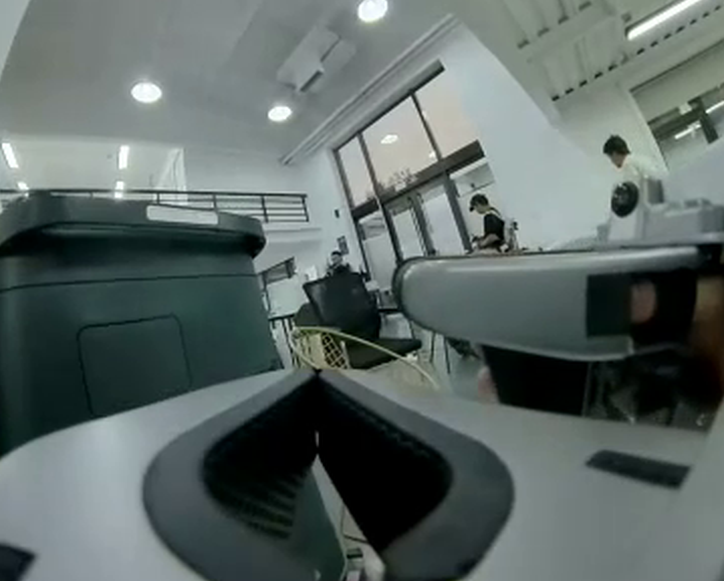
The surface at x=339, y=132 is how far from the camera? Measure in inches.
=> ~236.3 inches
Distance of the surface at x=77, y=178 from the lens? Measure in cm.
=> ~377.6 centimetres
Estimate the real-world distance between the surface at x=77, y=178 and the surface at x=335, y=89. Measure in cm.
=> ~534.1 centimetres
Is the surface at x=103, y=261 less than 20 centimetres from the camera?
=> no
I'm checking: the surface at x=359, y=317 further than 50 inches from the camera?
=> yes
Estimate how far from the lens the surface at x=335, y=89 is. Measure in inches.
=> ~204.3 inches
